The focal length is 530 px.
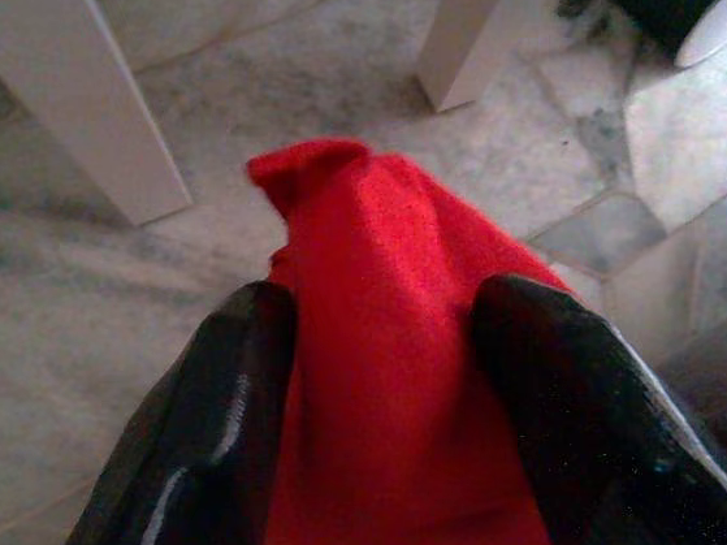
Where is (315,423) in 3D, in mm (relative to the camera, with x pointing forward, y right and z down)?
(90, -8, 26)

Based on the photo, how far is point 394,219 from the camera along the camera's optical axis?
0.338ft

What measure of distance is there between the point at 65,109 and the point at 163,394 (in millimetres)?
307

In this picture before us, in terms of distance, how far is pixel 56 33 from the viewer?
0.251 metres

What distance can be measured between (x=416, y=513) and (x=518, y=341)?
33 millimetres

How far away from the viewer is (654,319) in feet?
1.969

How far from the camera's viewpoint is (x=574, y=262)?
59.8 cm

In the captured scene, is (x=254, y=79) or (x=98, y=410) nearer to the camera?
(x=98, y=410)

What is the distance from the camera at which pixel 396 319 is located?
0.087 metres

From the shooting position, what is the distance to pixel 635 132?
653mm

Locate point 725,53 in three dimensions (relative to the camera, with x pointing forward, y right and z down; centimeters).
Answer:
(70.7, 48.4, -29.3)

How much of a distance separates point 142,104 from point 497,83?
17.13 inches

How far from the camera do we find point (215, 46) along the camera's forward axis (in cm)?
58.0

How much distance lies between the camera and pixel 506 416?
8.7 centimetres

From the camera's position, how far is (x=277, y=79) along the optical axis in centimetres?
58.3

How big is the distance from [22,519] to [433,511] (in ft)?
1.715

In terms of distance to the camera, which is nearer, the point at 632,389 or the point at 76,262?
the point at 632,389

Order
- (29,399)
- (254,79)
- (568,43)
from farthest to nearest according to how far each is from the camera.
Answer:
1. (568,43)
2. (254,79)
3. (29,399)

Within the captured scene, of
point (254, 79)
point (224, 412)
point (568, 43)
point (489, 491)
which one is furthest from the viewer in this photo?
point (568, 43)

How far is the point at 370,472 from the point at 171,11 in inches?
24.88

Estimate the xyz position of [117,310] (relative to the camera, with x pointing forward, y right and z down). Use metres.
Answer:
(0.509, -0.239, 0.037)

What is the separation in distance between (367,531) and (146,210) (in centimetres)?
47.0

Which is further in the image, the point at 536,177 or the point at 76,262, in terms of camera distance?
the point at 536,177
